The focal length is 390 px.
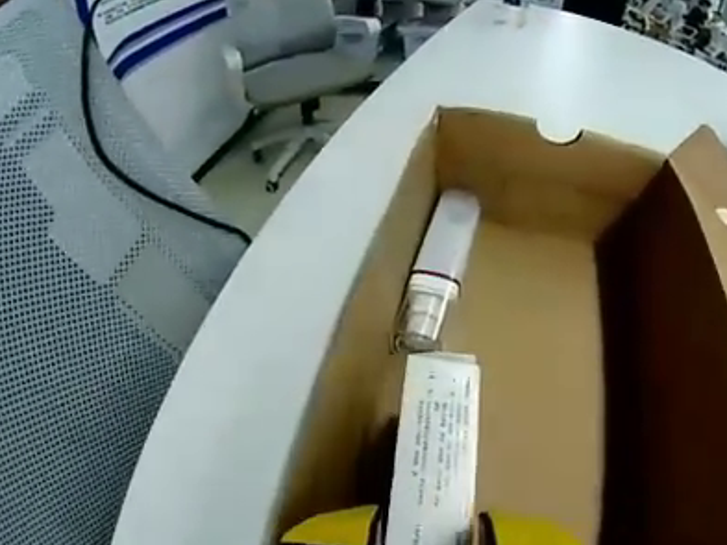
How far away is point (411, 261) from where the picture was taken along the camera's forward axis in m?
0.224

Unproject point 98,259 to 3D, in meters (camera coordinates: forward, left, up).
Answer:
(0.196, 0.160, 0.014)

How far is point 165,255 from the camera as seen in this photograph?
0.241 metres

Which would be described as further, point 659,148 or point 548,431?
point 659,148

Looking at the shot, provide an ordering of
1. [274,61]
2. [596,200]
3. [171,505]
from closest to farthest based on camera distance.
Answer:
[171,505] < [596,200] < [274,61]

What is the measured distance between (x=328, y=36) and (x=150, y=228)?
169.8 centimetres

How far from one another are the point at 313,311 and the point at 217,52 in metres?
1.869

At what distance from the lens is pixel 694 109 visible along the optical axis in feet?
1.573

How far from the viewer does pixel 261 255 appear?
0.909 ft

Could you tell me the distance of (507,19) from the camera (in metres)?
0.752

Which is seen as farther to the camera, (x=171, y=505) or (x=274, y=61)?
(x=274, y=61)

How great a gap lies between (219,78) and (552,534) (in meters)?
2.048

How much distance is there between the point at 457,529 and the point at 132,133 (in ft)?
0.874

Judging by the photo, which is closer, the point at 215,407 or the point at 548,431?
the point at 548,431

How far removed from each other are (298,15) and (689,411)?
6.134 feet

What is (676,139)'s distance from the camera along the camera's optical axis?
0.385m

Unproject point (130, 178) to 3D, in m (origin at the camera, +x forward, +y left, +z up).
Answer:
(0.211, 0.148, 0.064)

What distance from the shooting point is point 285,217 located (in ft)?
0.993

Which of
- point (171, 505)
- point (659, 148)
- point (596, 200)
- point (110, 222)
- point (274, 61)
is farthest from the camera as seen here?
point (274, 61)

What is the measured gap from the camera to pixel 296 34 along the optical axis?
152.0 centimetres

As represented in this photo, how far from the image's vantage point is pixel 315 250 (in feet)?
0.901

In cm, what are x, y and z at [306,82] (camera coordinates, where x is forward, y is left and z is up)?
(135.5, 23.9, 72.6)

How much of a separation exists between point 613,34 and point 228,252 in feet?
4.079
